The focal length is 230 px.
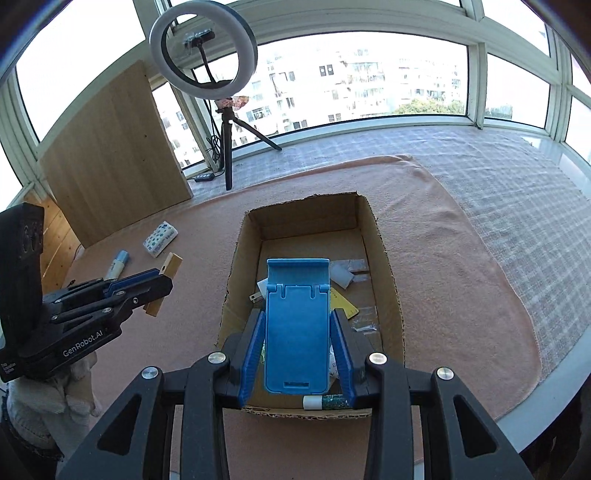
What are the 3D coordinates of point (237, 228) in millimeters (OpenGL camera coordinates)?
(-107, 51, -404)

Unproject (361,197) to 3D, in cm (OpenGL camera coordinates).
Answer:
(8.6, 7.7, -28.6)

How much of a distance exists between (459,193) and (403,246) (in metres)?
0.195

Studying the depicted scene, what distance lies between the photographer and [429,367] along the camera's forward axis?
0.193 m

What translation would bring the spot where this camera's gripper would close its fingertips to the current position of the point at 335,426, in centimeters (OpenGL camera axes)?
(3.9, -13.7, -5.2)

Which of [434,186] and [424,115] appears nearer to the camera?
[434,186]

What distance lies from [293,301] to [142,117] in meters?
0.571

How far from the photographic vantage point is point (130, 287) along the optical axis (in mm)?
141

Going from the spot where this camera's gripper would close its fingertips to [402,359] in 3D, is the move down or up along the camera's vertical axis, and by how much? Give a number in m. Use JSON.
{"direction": "down", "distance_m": 0.048}

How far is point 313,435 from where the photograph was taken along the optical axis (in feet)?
0.586

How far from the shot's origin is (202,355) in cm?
26.3

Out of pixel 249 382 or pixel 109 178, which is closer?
pixel 249 382

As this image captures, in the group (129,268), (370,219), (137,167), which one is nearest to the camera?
(370,219)

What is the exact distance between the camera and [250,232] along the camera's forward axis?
322mm

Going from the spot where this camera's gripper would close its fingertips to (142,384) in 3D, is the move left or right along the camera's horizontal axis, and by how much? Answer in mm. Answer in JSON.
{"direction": "left", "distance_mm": 55}

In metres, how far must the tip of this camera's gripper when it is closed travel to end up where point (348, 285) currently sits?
0.157

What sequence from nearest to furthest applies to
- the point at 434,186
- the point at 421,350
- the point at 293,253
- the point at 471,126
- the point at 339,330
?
1. the point at 339,330
2. the point at 421,350
3. the point at 293,253
4. the point at 434,186
5. the point at 471,126

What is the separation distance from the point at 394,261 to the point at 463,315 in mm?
121

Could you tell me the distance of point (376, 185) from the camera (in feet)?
1.284

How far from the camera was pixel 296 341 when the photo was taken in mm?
115

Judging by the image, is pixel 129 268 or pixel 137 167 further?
pixel 137 167

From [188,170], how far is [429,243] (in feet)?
2.218

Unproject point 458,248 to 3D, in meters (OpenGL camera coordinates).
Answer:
(0.235, 0.011, -0.271)

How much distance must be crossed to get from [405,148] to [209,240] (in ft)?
1.631

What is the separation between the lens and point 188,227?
0.449m

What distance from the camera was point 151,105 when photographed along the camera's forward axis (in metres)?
0.363

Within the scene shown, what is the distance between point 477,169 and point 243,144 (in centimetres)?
64.3
